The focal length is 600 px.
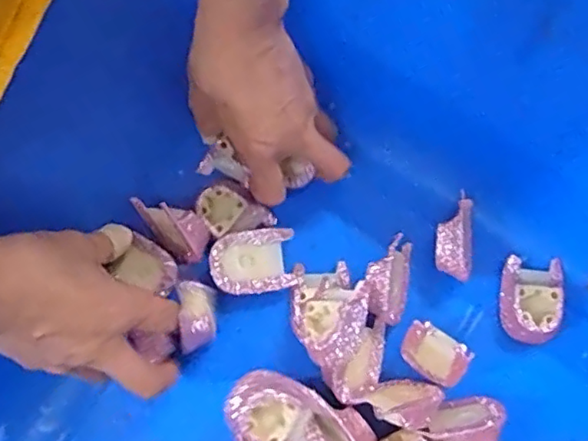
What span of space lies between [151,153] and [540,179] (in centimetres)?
25.3

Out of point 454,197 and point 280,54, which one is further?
point 454,197

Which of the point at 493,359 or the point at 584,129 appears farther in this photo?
the point at 493,359

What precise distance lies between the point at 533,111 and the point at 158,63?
9.11 inches

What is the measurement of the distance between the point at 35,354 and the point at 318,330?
6.13 inches

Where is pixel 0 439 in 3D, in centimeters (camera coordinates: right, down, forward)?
(-18.7, 13.9, 41.0)

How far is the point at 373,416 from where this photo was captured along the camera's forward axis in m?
0.37

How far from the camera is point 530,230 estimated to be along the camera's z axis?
385mm

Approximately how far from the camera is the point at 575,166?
0.35 metres

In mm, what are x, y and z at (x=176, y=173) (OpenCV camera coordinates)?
(-80, -33, 421)

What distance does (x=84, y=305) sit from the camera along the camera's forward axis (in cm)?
32.7

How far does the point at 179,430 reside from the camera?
40.7 centimetres

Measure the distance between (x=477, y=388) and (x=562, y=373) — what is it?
5.8cm

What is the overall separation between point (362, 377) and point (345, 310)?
0.166 feet

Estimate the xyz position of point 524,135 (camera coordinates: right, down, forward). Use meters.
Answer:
(0.142, -0.052, 0.356)

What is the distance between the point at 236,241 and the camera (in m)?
0.40

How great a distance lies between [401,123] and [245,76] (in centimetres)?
11.7

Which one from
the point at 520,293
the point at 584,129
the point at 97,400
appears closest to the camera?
the point at 584,129

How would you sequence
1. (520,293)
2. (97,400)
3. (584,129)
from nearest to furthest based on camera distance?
(584,129) → (520,293) → (97,400)

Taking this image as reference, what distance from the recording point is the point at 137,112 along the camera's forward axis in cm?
38.9

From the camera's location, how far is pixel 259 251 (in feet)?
1.33

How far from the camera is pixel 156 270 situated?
0.41 metres

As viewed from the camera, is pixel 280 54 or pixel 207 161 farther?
pixel 207 161
